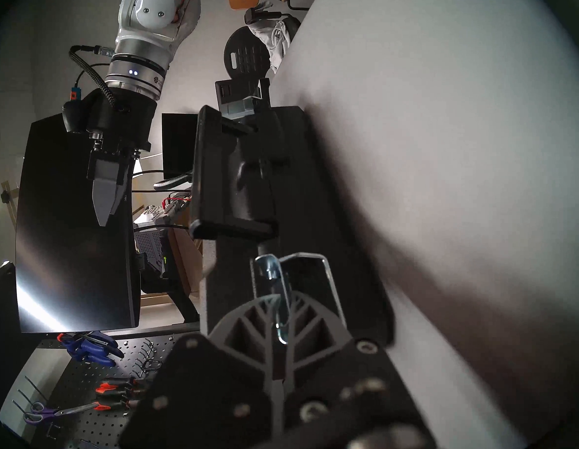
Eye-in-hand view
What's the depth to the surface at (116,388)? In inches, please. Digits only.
18

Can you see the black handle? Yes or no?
yes

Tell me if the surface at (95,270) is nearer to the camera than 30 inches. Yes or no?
yes

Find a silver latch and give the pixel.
(281,290)

